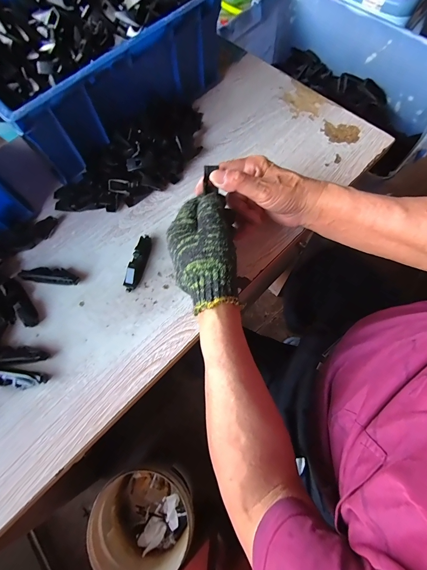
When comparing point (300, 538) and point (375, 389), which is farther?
point (375, 389)

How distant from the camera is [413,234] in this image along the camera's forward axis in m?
0.300

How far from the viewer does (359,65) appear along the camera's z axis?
69.6 centimetres

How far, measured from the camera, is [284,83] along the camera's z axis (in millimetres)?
489

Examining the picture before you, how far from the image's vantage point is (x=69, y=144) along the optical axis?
0.380m

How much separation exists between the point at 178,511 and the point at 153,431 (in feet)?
1.226

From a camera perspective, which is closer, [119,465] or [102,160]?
[102,160]

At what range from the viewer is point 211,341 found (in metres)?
0.288

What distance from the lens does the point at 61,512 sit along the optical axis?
3.244 ft

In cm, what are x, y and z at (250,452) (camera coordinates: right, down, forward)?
(3.6, 16.5, 27.5)

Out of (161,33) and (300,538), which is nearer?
(300,538)

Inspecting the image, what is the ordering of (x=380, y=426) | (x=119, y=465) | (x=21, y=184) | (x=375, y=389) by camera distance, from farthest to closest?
(x=119, y=465), (x=21, y=184), (x=375, y=389), (x=380, y=426)

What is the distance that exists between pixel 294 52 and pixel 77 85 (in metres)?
0.706

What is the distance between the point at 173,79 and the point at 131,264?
28.8 cm

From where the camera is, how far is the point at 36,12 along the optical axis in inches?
15.65

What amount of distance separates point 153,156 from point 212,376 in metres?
0.324

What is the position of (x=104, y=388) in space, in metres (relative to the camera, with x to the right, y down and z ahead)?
(-0.131, 0.124, 0.335)

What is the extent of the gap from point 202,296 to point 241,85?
1.384 feet

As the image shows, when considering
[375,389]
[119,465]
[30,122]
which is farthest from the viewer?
[119,465]

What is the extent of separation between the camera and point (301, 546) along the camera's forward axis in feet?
0.720

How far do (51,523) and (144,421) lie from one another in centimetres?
41.0

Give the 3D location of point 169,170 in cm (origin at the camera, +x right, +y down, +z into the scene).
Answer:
(-6.5, -17.1, 41.7)

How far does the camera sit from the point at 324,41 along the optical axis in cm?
71.6
